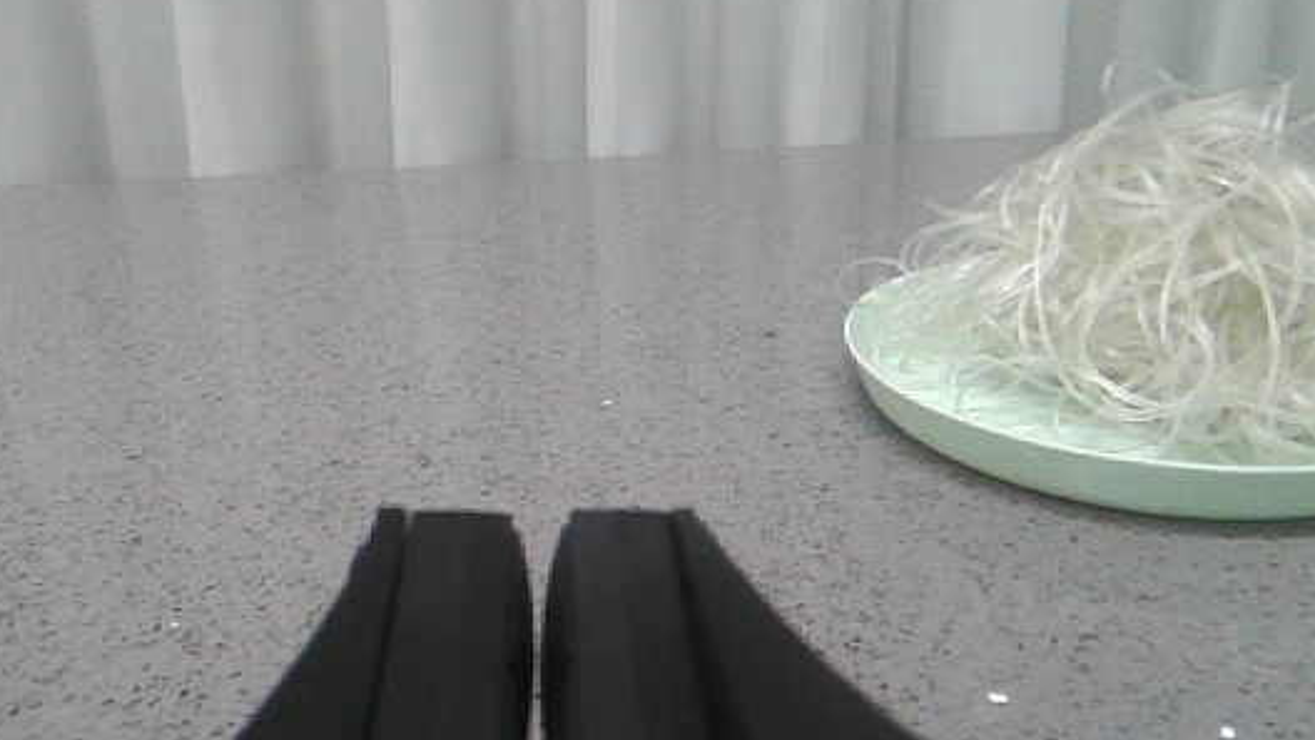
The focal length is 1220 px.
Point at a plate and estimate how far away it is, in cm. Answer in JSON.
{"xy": [1002, 432], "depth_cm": 33.2}
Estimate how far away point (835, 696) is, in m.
0.082
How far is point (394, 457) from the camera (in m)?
0.387
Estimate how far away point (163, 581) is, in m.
0.323
